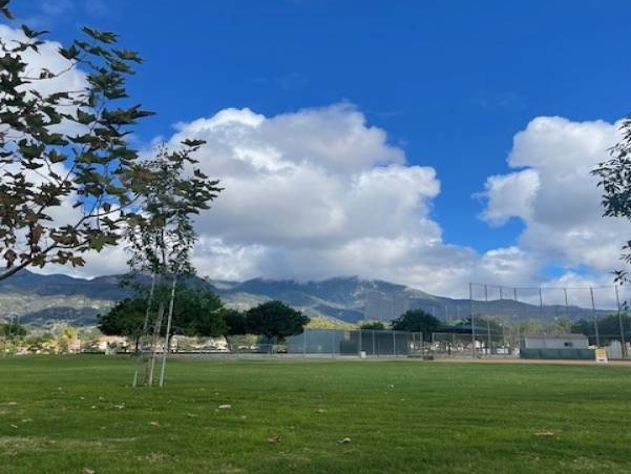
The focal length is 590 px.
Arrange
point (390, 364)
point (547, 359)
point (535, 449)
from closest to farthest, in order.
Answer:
point (535, 449) → point (390, 364) → point (547, 359)

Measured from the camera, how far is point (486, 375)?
28112 mm

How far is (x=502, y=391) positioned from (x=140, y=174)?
15.3 m

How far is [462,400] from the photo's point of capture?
14.3m

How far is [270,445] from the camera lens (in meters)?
7.97

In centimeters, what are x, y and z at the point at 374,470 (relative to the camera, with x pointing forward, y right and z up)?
(650, 64, -256)

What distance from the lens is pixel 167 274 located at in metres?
18.9

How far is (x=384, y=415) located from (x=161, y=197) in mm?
6950

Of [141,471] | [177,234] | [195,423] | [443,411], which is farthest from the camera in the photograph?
[177,234]

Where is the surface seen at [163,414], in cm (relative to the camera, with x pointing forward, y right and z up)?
(1117, -291, -339)

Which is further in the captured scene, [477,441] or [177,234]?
[177,234]

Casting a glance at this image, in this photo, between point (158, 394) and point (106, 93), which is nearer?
point (106, 93)

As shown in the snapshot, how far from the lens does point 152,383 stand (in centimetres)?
2055

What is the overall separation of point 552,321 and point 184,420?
69.7 metres

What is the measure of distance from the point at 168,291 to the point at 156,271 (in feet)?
2.44

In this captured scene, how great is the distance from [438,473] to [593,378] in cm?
2200

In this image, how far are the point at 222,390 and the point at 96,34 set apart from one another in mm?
14122

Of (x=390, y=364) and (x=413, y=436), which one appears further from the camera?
(x=390, y=364)

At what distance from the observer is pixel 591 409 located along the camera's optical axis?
12.4 meters

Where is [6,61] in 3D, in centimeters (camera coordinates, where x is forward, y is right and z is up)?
(450, -239, 136)

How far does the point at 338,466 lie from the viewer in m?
6.69

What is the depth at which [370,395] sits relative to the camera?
51.6 feet

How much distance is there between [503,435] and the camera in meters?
8.72
